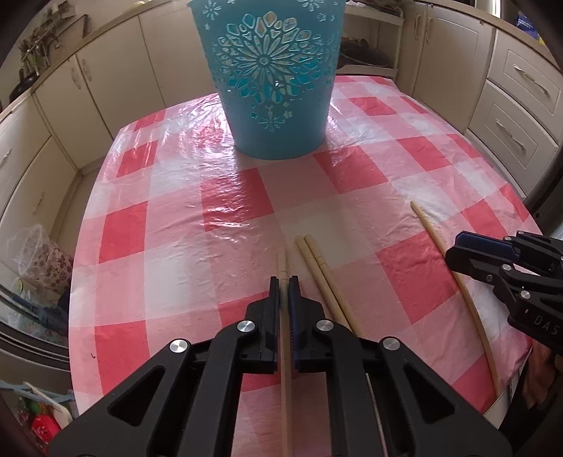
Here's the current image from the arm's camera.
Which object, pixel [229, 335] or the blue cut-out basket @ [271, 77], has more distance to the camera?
Probably the blue cut-out basket @ [271, 77].
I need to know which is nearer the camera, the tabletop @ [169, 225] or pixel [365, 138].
Pretty sure it's the tabletop @ [169, 225].
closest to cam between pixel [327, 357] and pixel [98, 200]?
Pretty sure it's pixel [327, 357].
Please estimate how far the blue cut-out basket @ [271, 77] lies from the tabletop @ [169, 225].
About 5.4 in.
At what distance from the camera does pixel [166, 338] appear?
That's 4.4 in.
